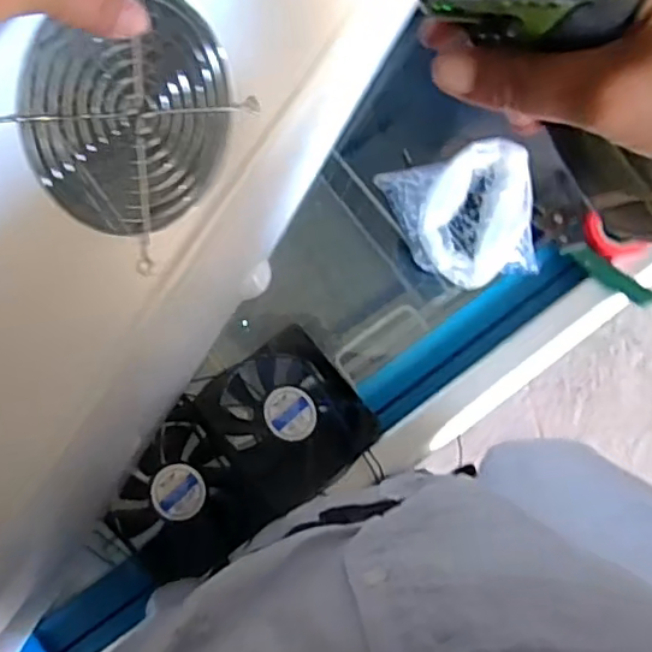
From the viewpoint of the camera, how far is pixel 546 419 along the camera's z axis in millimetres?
1524

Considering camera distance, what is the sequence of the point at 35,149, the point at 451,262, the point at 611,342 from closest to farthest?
the point at 35,149
the point at 451,262
the point at 611,342

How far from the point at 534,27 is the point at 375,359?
499 mm

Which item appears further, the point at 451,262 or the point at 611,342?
the point at 611,342

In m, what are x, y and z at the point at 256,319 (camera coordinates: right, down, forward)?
(-0.112, -0.009, 1.051)

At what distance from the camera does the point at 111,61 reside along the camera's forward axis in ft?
0.984

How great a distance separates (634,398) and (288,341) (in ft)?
3.732

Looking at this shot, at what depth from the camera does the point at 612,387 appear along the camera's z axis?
1.525 m

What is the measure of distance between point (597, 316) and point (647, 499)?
11.97 inches

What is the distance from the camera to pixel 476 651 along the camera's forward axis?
0.254m

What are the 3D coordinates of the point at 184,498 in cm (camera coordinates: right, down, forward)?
(-12.1, 14.4, 57.0)

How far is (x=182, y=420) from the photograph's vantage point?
57.8 cm

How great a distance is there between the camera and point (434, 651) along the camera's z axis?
261mm

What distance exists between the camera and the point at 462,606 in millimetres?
280

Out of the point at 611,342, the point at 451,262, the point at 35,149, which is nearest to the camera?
the point at 35,149

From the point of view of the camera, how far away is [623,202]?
301 millimetres

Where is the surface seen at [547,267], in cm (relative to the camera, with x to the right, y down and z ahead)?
(19.8, -5.3, 68.3)

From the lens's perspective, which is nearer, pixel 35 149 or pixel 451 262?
pixel 35 149

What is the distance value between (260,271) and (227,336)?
0.447m

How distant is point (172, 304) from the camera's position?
38.4cm

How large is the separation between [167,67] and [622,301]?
492 mm

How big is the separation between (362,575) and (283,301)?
0.738m
